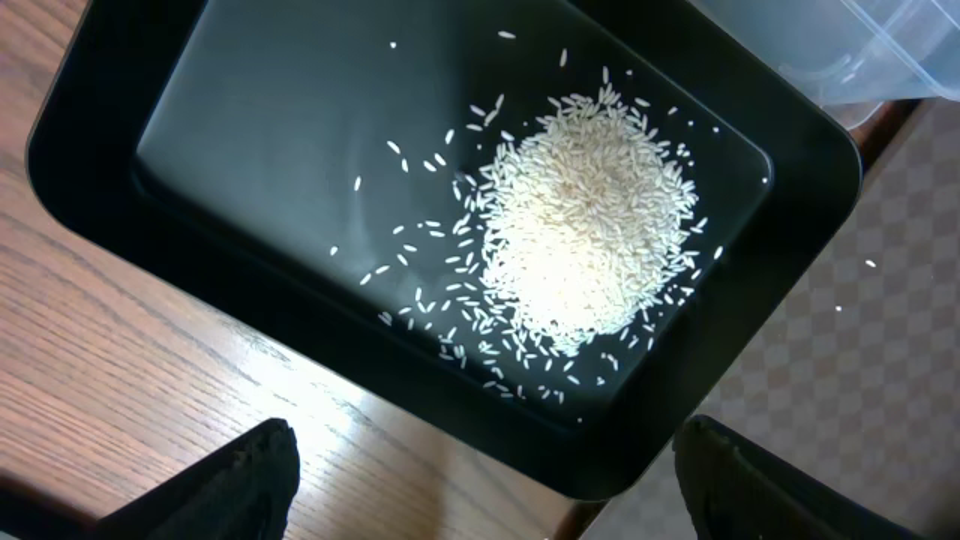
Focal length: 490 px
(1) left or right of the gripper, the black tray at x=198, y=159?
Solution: Left.
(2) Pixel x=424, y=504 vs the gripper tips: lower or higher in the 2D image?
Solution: Lower.
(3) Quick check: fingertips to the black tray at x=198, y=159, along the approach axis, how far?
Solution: 13.6 cm.
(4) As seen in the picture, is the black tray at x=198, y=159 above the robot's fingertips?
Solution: Yes.
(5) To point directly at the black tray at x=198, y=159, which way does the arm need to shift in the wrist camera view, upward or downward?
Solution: Up.
